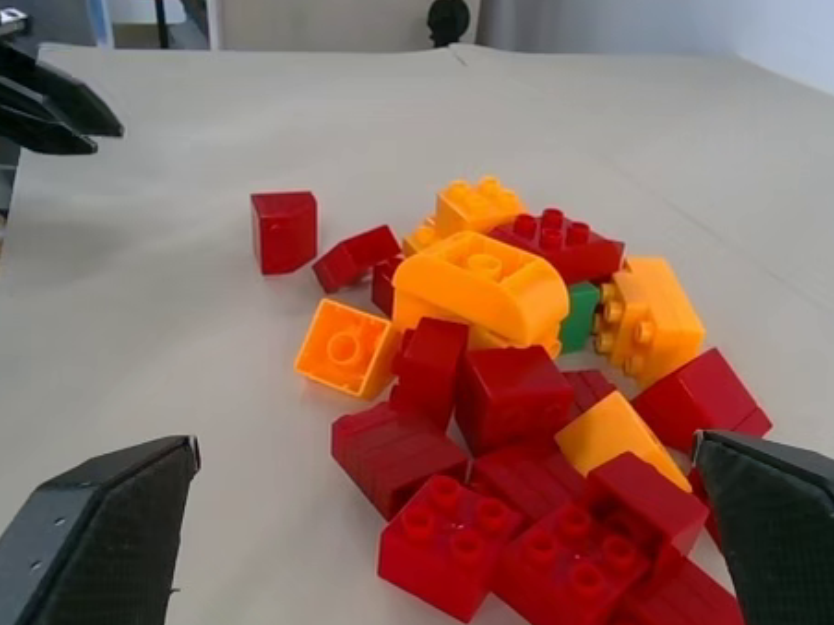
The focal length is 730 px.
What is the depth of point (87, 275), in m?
0.338
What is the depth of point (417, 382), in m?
0.255
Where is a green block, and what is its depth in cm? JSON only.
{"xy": [583, 295], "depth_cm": 30.6}
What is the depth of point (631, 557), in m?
0.201
